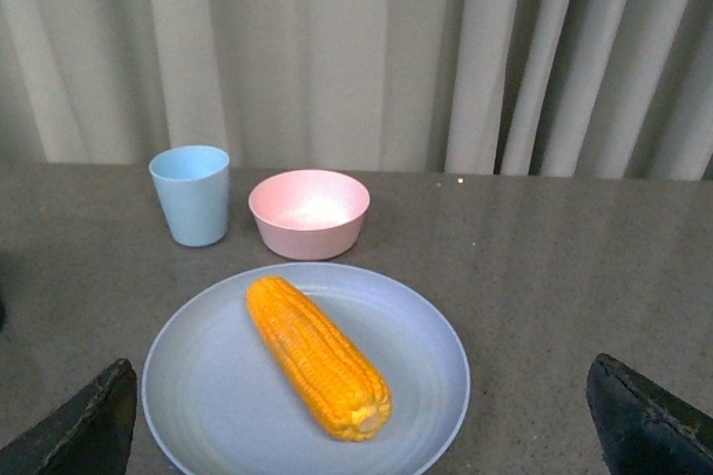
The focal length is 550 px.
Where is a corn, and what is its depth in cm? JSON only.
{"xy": [344, 390], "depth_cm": 33.8}
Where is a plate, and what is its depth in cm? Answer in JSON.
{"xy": [227, 418], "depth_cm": 37.4}
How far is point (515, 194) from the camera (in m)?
0.658
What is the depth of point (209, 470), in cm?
33.5
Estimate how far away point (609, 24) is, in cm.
56.3
